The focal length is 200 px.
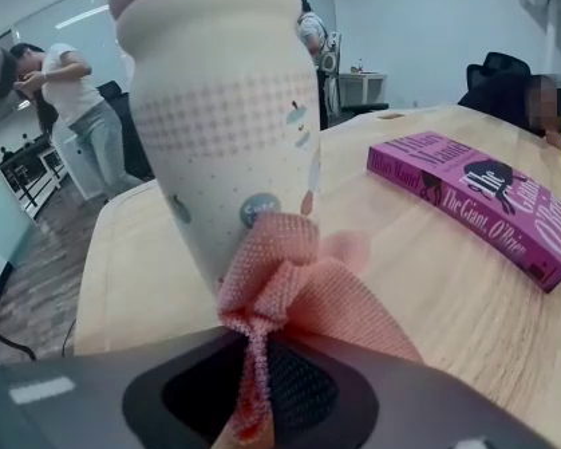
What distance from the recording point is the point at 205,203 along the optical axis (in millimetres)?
66

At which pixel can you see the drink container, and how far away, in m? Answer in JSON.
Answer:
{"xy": [221, 101], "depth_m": 0.048}

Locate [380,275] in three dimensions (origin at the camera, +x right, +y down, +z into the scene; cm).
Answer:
(7.3, 3.6, 13.7)

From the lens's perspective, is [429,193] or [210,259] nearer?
[210,259]

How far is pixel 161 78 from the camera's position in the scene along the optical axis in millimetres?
44

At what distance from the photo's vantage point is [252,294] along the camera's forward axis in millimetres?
102

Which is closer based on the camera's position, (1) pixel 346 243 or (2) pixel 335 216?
(1) pixel 346 243

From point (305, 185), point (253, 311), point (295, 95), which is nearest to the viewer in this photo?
point (295, 95)

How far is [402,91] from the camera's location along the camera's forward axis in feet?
8.397

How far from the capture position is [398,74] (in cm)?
245.4

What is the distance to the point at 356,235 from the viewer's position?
168 millimetres

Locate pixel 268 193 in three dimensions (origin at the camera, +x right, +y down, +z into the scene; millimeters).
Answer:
(-4, -11, 68)

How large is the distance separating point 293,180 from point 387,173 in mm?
208

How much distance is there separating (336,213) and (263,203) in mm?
136

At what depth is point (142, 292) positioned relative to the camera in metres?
0.134

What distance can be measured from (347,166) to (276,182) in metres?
0.228

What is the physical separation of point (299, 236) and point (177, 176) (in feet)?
0.208

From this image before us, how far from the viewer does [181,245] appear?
173 mm
